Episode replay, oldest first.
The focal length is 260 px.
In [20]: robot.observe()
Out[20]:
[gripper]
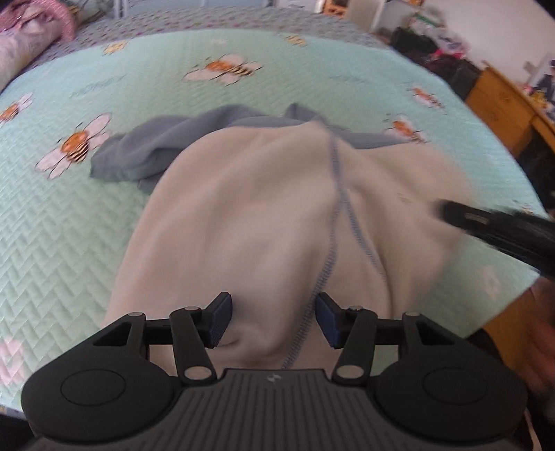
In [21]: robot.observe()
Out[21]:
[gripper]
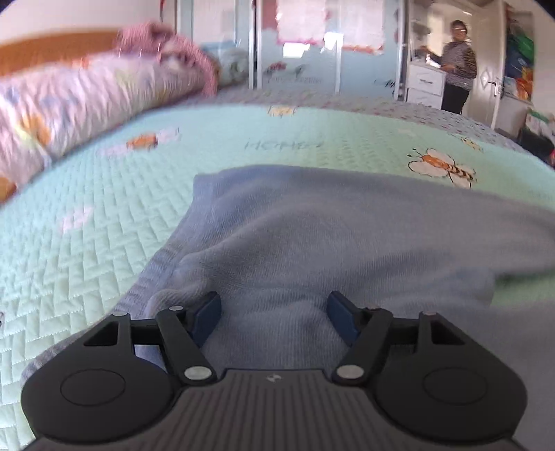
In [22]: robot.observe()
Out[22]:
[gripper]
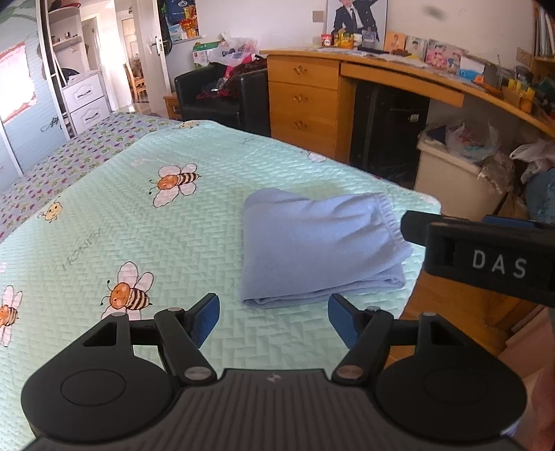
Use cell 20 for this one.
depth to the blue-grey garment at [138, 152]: 24 cm
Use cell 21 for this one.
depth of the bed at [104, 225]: 22 cm
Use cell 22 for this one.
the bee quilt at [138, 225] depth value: 47 cm
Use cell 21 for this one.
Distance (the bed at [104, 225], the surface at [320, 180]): 22 cm
